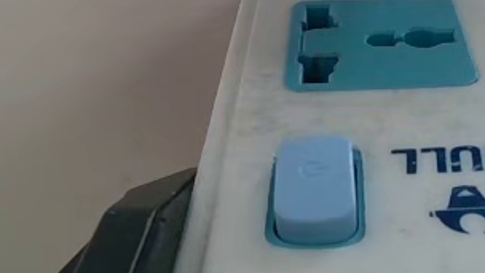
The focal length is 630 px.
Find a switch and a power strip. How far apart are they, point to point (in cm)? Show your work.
Switch: pixel (313, 173), depth ≈ 8.4 cm
Power strip: pixel (398, 251), depth ≈ 7.8 cm
Offset across the image ≈ 1.4 cm
Depth offset = 8.4 - 7.8 = 0.6 cm
Straight-line distance = √(offset across the image² + depth offset²) = √(1.4² + 0.6²) = 1.5 cm
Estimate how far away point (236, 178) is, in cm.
8.9
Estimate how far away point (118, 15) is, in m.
0.20
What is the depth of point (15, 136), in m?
0.15
